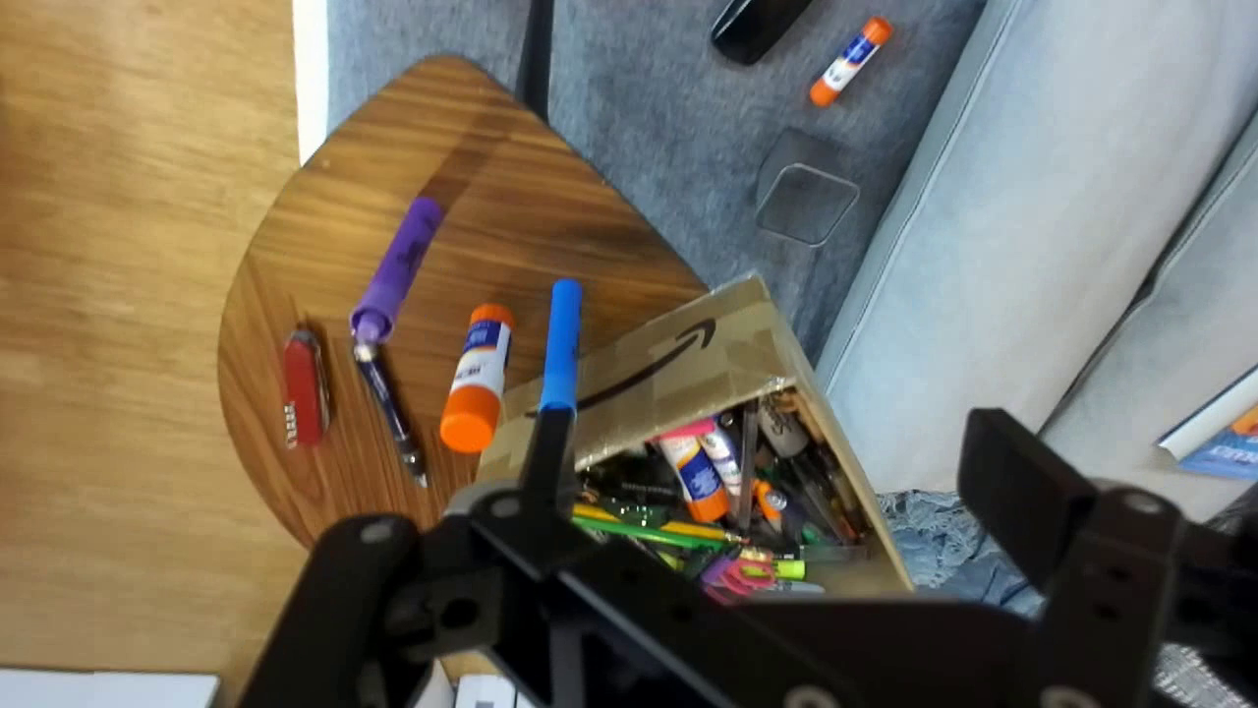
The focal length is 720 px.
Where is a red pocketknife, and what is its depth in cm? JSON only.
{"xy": [307, 388], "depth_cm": 44.9}
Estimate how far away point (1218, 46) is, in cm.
64.0
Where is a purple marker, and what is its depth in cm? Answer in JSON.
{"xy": [398, 265], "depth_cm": 34.1}
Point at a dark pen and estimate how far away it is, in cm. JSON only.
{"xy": [391, 408], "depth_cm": 47.2}
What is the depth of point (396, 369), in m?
0.459
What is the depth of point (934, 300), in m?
0.804
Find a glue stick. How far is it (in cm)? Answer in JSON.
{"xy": [480, 374], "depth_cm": 37.1}
